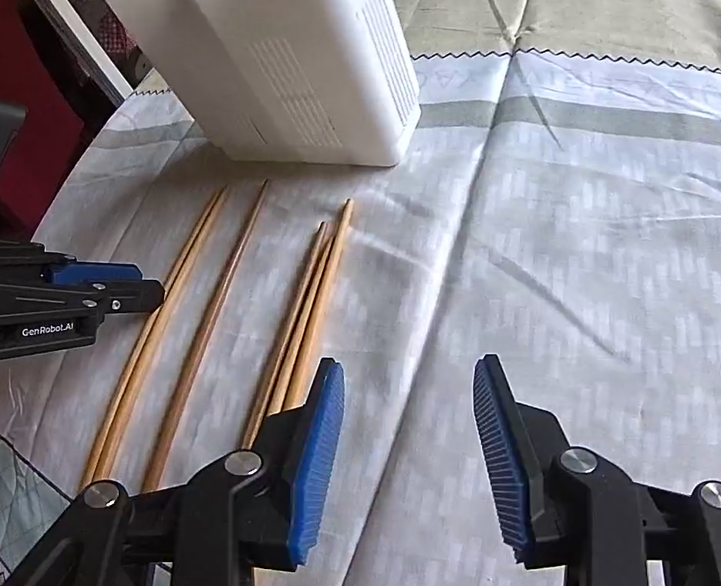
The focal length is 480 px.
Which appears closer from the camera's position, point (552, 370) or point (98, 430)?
point (552, 370)

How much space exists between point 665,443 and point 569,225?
0.358 ft

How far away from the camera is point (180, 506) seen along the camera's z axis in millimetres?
73

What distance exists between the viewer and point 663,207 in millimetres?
192

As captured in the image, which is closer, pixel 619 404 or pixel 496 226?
pixel 619 404

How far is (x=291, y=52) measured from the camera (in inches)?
7.68

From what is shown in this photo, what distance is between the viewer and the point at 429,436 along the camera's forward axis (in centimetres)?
18.6

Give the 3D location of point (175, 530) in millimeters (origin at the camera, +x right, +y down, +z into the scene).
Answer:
(-31, 40, 68)

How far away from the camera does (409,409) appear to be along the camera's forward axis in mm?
194

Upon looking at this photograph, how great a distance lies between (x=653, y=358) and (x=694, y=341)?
0.068ft

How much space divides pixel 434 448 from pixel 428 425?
0.033ft

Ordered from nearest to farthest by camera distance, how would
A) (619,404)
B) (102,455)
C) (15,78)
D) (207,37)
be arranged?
1. (619,404)
2. (207,37)
3. (102,455)
4. (15,78)

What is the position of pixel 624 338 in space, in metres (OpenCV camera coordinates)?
(0.108, 0.021, 0.174)

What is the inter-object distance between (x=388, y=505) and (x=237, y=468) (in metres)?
0.118

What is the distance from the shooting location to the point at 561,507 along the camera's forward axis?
7.0 centimetres

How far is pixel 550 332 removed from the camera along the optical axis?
0.615ft

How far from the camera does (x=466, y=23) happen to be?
1.006 feet

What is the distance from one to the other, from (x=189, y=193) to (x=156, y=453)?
177mm

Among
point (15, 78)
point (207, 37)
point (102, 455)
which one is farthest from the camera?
point (15, 78)

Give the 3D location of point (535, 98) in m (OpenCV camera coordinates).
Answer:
(0.101, -0.113, 0.247)

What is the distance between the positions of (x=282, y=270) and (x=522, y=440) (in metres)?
0.185

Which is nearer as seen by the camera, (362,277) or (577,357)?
(577,357)

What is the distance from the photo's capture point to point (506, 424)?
0.301 feet
